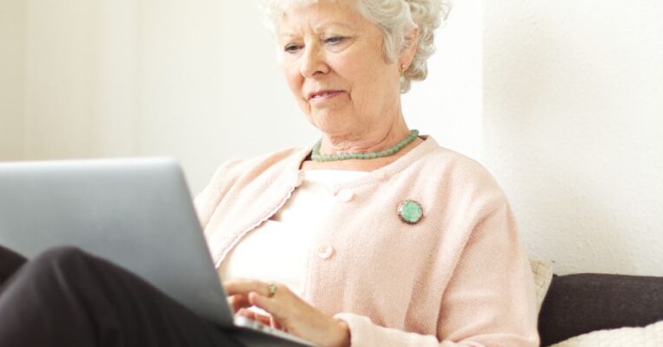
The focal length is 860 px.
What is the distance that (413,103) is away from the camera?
1944 millimetres

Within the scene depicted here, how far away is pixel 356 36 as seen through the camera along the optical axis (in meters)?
1.53

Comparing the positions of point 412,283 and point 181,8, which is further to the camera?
point 181,8

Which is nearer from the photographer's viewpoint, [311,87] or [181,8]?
[311,87]

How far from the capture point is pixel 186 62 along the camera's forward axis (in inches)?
95.9

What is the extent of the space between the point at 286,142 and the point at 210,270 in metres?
1.27

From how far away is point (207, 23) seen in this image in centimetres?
238

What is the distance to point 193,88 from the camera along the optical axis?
2420 millimetres

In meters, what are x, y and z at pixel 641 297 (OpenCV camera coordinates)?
(0.48, 0.19, 1.34)

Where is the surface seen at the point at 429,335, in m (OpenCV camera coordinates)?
(0.15, 0.24, 1.28)

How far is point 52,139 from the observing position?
2778 millimetres

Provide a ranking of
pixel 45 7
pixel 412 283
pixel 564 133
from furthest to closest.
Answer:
pixel 45 7 > pixel 564 133 > pixel 412 283

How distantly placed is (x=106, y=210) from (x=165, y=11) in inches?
62.3

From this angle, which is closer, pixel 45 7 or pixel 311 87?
pixel 311 87

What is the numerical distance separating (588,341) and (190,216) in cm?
68

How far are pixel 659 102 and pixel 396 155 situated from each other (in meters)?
0.46

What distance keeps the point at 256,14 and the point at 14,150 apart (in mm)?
1062

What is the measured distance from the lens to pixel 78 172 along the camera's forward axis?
0.98m

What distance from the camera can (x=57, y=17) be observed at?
274 centimetres

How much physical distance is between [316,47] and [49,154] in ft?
5.05

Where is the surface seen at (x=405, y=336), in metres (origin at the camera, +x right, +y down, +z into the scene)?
(0.10, 0.23, 1.20)

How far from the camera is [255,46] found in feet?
7.47

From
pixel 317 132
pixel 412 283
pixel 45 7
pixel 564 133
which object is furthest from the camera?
pixel 45 7
